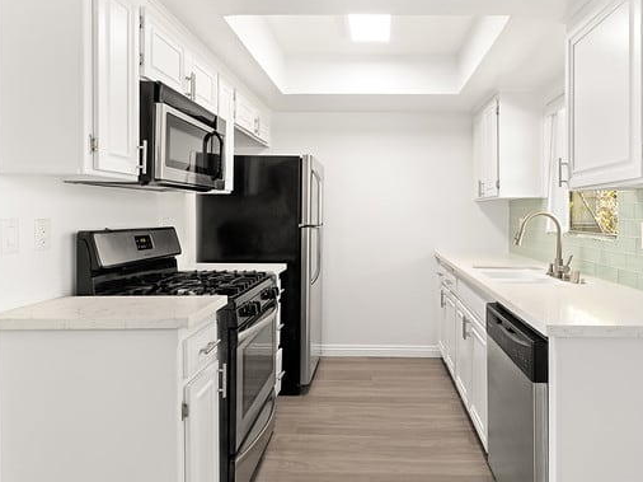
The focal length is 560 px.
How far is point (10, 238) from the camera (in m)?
1.931
